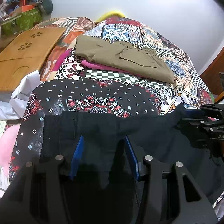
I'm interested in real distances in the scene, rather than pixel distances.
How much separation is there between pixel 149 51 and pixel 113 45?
0.15 metres

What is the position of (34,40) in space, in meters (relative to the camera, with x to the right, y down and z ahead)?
(-0.382, -0.368, 0.337)

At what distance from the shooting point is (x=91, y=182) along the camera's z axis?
9.6 centimetres

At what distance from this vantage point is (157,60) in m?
0.32

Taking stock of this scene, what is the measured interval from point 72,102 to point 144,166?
125mm

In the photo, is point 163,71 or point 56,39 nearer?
point 163,71

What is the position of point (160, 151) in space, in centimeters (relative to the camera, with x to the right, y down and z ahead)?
(7.2, 5.8, 13.9)

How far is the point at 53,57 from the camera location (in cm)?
35.8

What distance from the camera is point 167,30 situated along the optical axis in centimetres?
107.3

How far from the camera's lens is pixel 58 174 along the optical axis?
5.4cm

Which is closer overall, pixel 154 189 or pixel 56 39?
pixel 154 189

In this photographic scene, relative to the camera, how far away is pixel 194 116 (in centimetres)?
17.7

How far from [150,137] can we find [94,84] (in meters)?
0.14

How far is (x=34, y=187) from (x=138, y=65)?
0.32m

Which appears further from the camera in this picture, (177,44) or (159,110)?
(177,44)

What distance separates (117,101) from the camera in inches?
6.97

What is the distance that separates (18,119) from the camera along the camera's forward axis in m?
0.25

